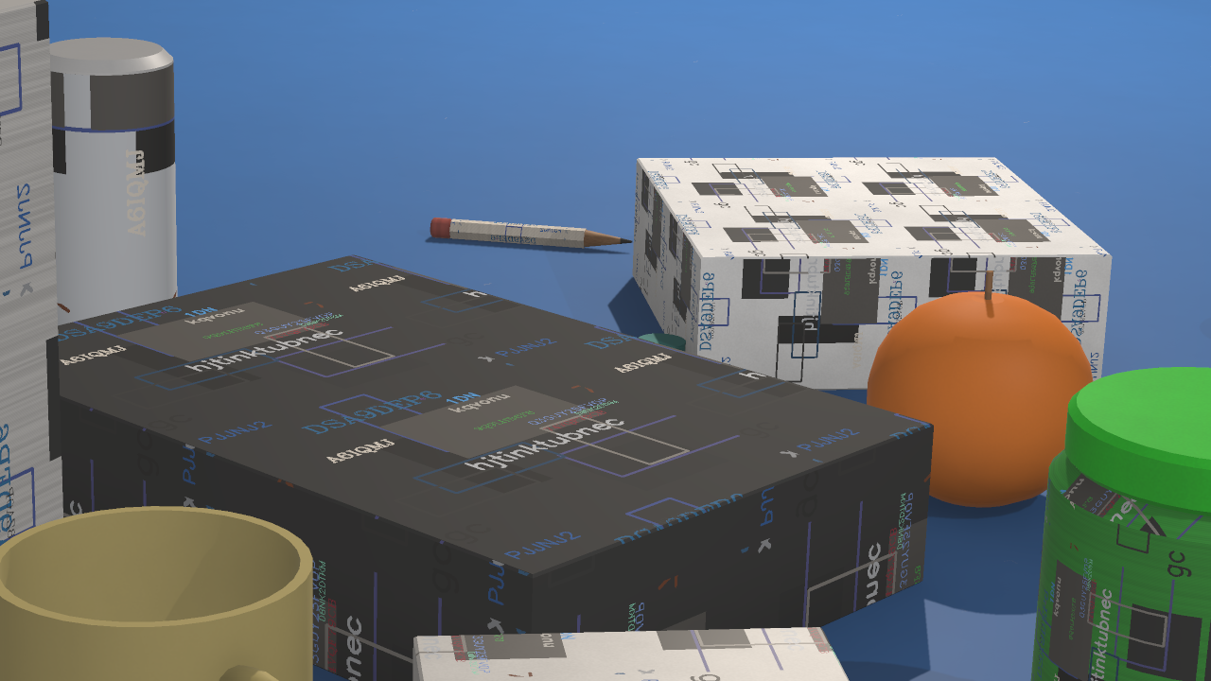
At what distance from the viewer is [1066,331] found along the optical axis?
961mm

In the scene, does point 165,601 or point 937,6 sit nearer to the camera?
point 165,601

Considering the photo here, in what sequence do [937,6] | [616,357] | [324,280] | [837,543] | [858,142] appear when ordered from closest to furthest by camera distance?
1. [837,543]
2. [616,357]
3. [324,280]
4. [858,142]
5. [937,6]

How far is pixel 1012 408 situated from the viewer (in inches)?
36.78

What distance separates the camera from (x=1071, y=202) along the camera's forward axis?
4.635ft

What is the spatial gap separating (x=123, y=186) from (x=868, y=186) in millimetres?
340

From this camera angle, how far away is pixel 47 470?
75.8 cm

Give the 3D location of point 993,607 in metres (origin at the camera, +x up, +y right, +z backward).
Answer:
(-0.087, 0.127, -0.886)

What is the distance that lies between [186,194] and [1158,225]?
492mm

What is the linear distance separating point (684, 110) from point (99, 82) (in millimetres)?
627

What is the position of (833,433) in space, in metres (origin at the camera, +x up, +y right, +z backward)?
(-0.030, 0.073, -0.875)

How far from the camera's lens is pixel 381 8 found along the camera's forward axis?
6.178 ft

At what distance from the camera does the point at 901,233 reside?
1.120 m

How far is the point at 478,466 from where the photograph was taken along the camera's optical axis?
2.736 feet

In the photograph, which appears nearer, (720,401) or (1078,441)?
(1078,441)

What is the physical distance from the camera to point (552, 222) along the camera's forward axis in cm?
134.0

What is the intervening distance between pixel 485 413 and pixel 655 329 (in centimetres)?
29.7
